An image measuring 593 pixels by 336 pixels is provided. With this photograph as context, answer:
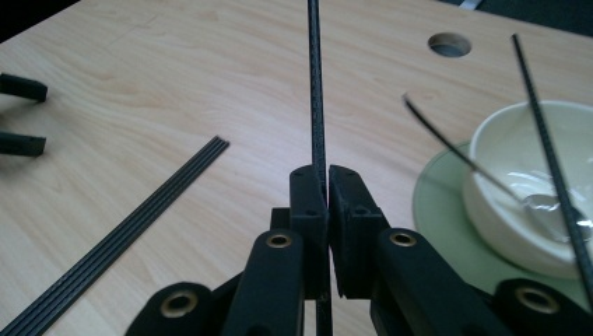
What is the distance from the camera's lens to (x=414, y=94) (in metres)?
0.322

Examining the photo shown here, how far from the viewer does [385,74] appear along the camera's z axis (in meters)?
0.342

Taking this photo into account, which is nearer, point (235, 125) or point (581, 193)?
point (581, 193)

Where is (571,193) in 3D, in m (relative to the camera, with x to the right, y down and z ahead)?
(0.208, 0.020, 0.228)

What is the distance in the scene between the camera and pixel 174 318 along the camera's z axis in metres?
0.052

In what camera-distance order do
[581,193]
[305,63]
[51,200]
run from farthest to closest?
1. [305,63]
2. [51,200]
3. [581,193]

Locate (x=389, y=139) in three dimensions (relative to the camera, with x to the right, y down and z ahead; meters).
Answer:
(0.090, -0.027, 0.292)

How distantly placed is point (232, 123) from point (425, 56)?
0.774 ft

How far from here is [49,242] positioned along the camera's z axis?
0.856ft

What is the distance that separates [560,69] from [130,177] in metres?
0.461

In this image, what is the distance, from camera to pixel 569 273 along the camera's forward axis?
17.7 cm

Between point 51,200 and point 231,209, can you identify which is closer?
point 231,209

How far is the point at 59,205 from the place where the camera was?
0.282 metres

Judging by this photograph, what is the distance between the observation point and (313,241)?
0.251ft

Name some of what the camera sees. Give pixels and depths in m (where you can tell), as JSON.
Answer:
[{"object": "slimmer dark stick", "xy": [448, 142]}, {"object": "thin black rod", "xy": [315, 84]}, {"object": "pale green round saucer", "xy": [441, 210], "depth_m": 0.244}, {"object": "white ceramic bowl", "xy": [501, 217], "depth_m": 0.169}]

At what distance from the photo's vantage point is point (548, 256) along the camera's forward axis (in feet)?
0.543

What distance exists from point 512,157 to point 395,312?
22.8cm

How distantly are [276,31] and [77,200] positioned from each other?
0.303 m
